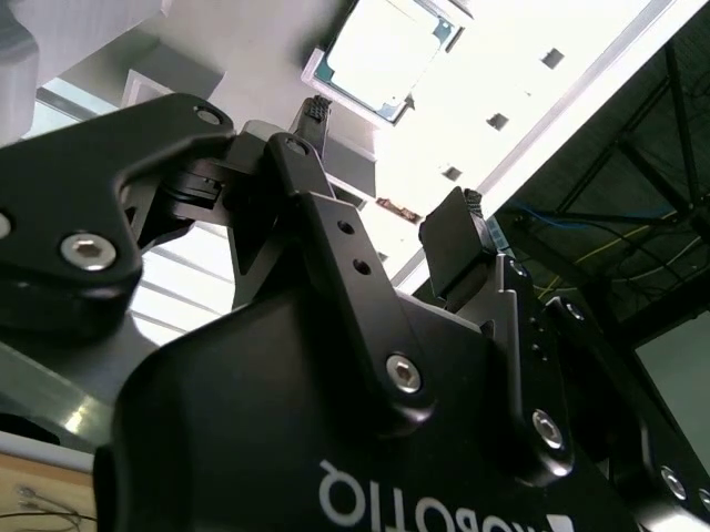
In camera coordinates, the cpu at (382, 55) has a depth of 21 cm.
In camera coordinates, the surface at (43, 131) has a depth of 25 cm.
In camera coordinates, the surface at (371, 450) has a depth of 7 cm.
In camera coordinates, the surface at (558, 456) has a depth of 7 cm.
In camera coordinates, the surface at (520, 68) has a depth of 23 cm.
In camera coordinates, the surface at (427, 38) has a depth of 20 cm.
